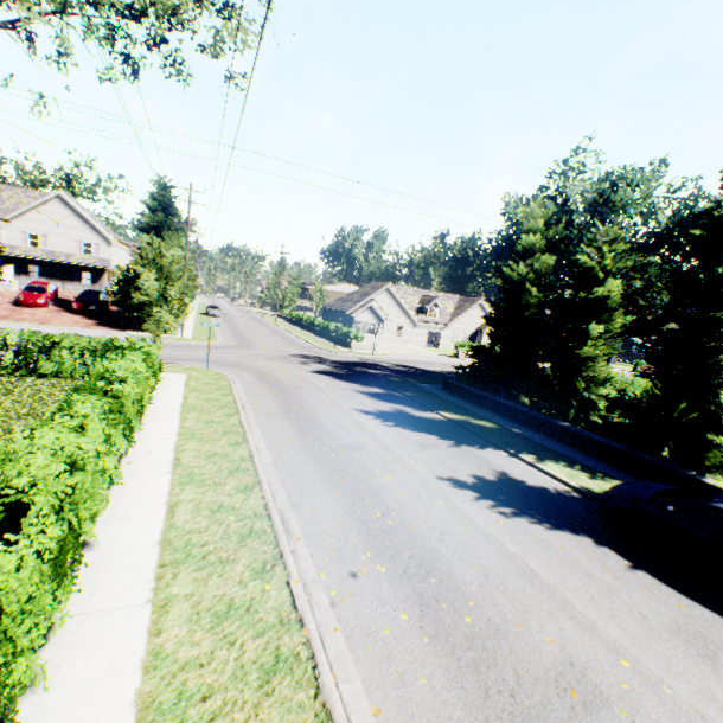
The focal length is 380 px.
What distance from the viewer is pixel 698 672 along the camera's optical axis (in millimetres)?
5409

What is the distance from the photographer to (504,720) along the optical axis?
4.40 metres

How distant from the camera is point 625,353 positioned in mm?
78479

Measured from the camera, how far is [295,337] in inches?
1683

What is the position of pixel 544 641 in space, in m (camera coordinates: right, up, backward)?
(2.71, -4.16, -5.58)

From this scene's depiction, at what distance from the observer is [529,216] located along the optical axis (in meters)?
19.9

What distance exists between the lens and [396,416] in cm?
1637

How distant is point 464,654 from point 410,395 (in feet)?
50.7

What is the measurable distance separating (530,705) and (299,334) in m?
41.9

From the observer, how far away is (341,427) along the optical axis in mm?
14003

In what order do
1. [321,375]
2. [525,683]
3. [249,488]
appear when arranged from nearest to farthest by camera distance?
1. [525,683]
2. [249,488]
3. [321,375]

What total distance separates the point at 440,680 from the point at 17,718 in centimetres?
456

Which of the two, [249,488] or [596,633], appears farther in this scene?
[249,488]

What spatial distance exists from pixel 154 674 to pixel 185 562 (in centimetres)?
189

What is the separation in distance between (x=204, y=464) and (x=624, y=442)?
46.6 ft

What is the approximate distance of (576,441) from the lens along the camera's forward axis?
49.2ft

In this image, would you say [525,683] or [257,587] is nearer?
[525,683]

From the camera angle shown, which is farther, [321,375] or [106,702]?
[321,375]

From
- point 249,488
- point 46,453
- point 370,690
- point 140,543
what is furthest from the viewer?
point 249,488

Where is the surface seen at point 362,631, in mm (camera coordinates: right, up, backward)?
(5, -3845, -5358)

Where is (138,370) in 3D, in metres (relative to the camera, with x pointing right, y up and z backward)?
(-6.80, -0.28, -11.50)

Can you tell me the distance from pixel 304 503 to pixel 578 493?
805 cm

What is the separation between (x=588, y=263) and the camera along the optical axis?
1584 centimetres
